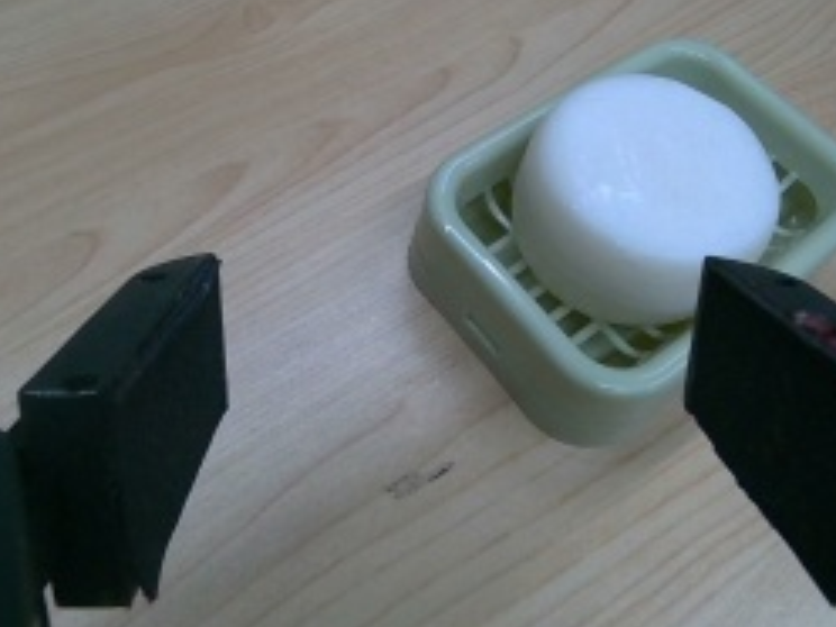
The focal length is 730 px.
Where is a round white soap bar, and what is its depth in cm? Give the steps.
Position in the image: (642, 190)
Endpoints: (549, 289), (730, 108)
Size in pixels = √((730 − 549)² + (289 − 108)²) = 256 px
Actual size ≈ 6.9 cm
Depth = focal length × actual size / size in pixels = 730 × 6.9 / 256 = 19.7 cm
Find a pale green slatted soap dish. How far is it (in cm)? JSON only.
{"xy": [588, 372], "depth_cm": 17.6}
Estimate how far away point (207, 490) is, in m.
0.18
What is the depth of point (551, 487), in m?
0.19
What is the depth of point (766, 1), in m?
0.30
